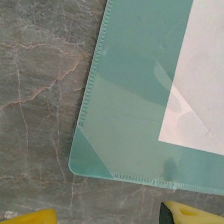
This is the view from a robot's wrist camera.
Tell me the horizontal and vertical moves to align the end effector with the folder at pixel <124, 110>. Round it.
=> Right by 1 cm, up by 3 cm
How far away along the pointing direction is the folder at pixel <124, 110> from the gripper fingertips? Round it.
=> 5 cm
